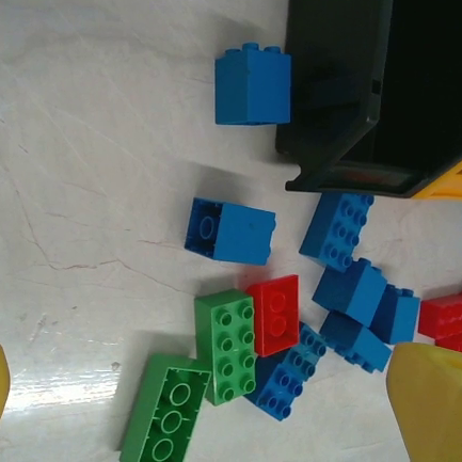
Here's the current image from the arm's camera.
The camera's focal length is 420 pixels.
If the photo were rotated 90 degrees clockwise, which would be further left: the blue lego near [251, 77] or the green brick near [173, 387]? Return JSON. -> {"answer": "the green brick"}
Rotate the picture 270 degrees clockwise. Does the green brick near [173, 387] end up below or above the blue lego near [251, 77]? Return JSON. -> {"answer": "below"}
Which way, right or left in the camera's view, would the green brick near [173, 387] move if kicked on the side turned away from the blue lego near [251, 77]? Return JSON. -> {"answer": "right"}
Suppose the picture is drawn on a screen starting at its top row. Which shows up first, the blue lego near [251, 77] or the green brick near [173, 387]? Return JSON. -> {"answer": "the blue lego"}
